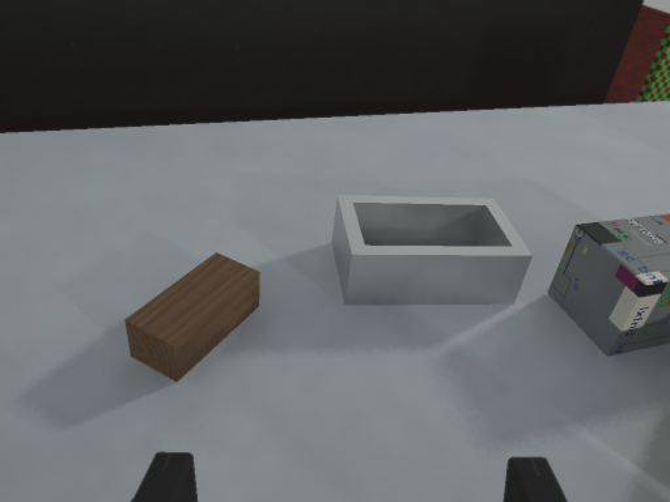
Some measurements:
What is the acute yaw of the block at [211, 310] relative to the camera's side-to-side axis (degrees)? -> 61
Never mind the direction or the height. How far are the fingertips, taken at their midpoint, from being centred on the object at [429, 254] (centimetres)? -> 16.4
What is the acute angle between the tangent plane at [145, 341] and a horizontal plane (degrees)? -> 90
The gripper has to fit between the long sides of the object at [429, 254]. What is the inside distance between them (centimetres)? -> 4.0
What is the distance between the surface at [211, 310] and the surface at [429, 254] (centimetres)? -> 10.7
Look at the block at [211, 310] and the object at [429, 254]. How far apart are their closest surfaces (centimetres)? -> 4.3
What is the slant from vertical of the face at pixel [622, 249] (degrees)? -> 90
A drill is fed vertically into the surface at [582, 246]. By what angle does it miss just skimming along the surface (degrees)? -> 0
